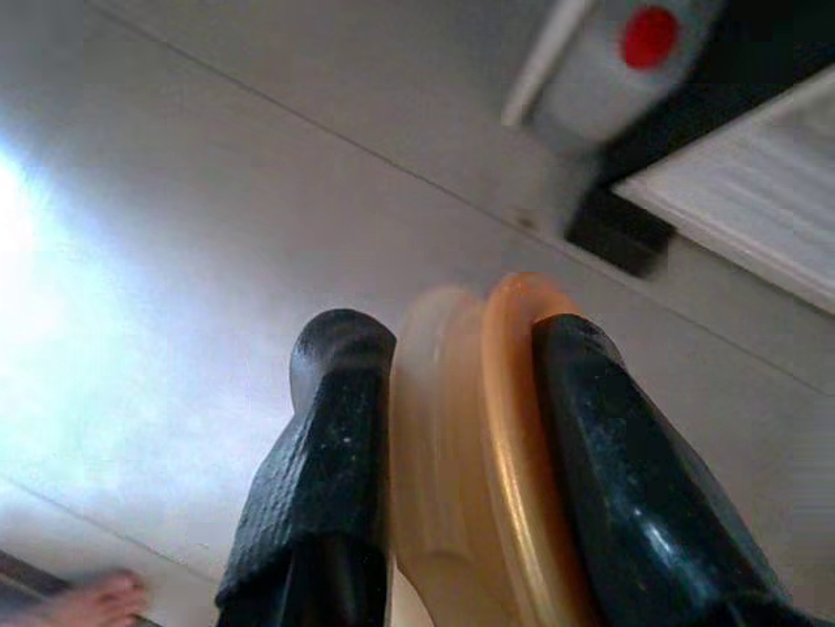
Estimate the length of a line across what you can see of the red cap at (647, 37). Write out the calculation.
Actual size ≈ 4.3 cm
Edge pixels: (625, 27), (672, 50)
Size in pixels = √((672 - 625)² + (50 - 27)²) = 52 px
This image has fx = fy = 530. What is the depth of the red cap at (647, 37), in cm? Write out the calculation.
Distance from the camera = focal length · actual size / size in pixels = 530 · 4.3 / 52 = 43.8 cm
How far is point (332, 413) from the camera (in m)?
0.064
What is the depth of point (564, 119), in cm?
58.4
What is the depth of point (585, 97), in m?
0.510
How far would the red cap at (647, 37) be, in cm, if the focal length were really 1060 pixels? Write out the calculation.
Distance from the camera = focal length · actual size / size in pixels = 1060 · 4.3 / 52 = 87.7 cm
